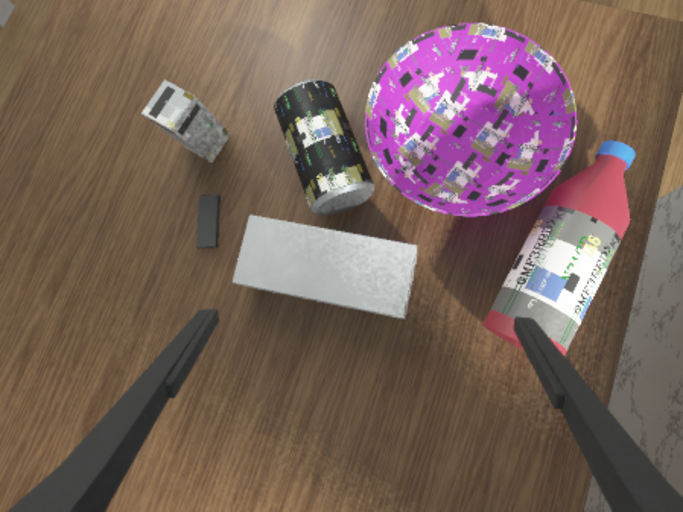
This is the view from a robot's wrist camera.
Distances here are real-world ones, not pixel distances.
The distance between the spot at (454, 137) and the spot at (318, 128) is 14.3 cm.
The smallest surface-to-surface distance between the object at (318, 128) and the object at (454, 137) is 1.8 cm.
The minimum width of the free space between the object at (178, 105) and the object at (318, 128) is 6.0 cm.
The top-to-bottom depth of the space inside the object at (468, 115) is 6.8 cm.
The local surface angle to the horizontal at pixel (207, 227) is 1 deg.
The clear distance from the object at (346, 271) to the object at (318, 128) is 1.5 cm.
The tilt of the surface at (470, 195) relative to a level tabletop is 49 deg.
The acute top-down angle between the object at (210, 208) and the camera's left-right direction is 89 deg.
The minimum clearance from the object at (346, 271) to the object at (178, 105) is 9.4 cm.
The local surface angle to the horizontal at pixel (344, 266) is 0 deg.
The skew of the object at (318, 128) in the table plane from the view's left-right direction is 70 deg.
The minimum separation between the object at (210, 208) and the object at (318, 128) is 9.3 cm.
